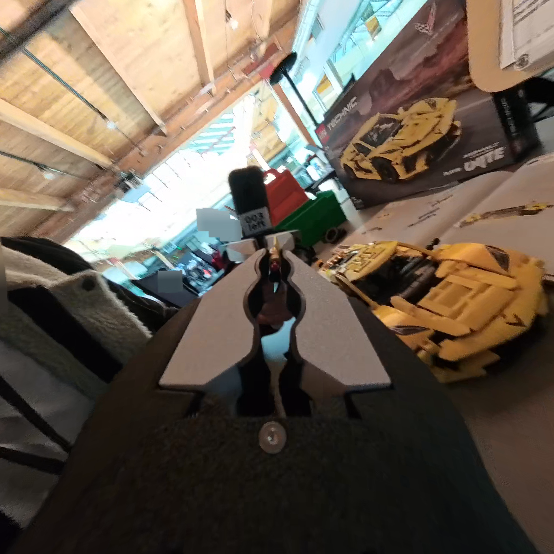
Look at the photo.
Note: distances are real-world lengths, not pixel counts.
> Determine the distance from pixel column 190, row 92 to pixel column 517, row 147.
576 cm
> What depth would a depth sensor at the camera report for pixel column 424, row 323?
18 cm
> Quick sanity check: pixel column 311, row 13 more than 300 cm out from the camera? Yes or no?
yes
